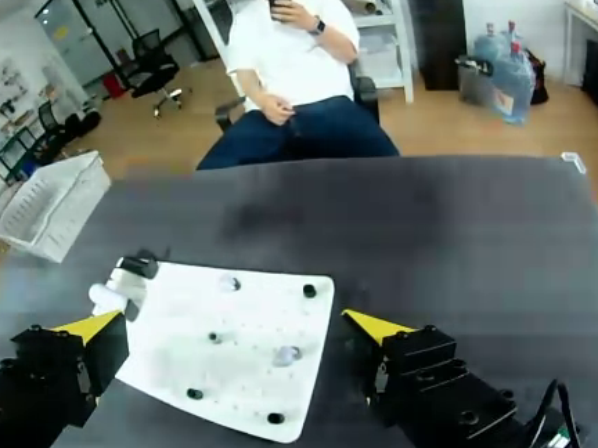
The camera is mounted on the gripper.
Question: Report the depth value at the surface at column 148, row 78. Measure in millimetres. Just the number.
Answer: 2424

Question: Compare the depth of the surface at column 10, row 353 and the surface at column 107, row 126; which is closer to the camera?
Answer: surface at column 10, row 353

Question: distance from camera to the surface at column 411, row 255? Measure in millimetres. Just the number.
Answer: 281

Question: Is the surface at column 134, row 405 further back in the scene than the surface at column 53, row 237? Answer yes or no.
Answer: no

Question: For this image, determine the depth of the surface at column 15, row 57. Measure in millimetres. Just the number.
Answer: 2365

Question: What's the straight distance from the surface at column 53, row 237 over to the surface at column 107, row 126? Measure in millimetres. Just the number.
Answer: 3632

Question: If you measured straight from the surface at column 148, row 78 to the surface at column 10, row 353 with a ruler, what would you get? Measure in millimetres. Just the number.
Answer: 2925

